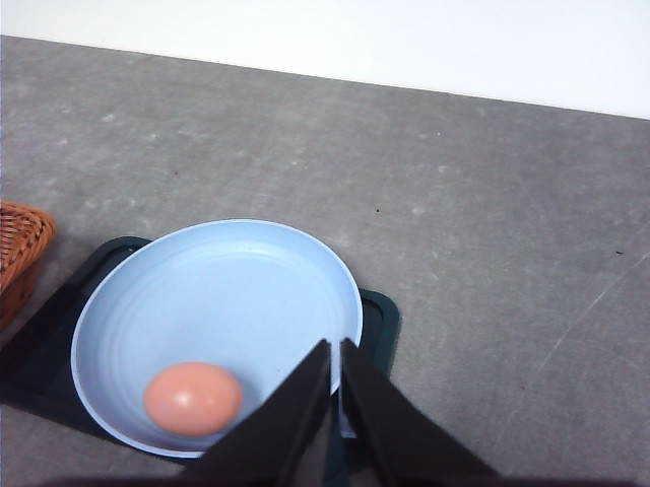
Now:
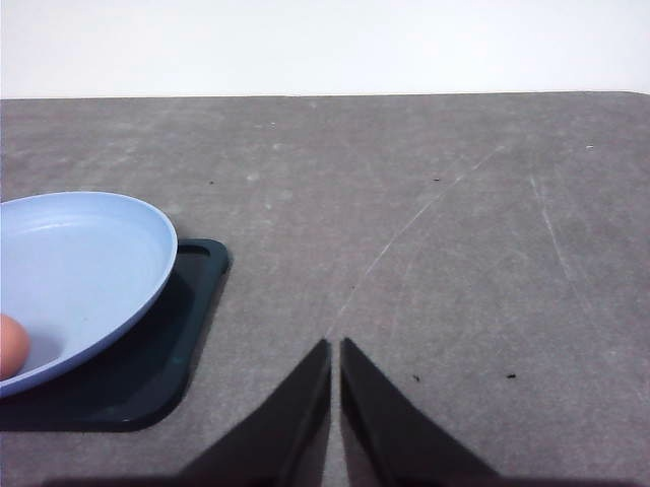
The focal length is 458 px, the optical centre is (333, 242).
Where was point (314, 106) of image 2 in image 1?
[482, 114]
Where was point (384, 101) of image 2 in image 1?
[561, 118]
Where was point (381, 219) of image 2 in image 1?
[554, 299]
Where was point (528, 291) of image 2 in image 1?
out of view
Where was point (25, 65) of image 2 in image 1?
[203, 28]
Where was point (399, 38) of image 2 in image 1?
[598, 51]
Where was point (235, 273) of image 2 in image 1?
[404, 339]
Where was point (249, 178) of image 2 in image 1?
[415, 210]
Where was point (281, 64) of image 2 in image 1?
[456, 61]
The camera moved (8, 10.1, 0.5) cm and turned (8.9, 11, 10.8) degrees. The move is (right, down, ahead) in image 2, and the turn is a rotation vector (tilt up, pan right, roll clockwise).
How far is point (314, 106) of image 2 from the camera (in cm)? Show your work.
In image 1: (482, 114)
Lens distortion: small
Without the rotation = (482, 114) rotated by (-8.9, -11, -10.8) degrees = (369, 175)
Shift in y = 175 - 106 = 69 px
Pixels from centre = 175 - 242 = -67 px
Depth = (focal length · move down - pixels from centre · move ahead) / shift = (458 · 10.1 - (-67) · 0.5) / 69 = (4625.8 - (-33.5)) / 69 = 4659.3 / 69 = 67.5 cm
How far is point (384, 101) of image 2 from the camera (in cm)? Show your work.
In image 1: (561, 118)
Lens distortion: small
Without the rotation = (561, 118) rotated by (-8.9, -11, -10.8) degrees = (437, 169)
Shift in y = 169 - 101 = 68 px
Pixels from centre = 169 - 242 = -73 px
Depth = (focal length · move down - pixels from centre · move ahead) / shift = (458 · 10.1 - (-73) · 0.5) / 68 = (4625.8 - (-36.5)) / 68 = 4662.3 / 68 = 68.6 cm
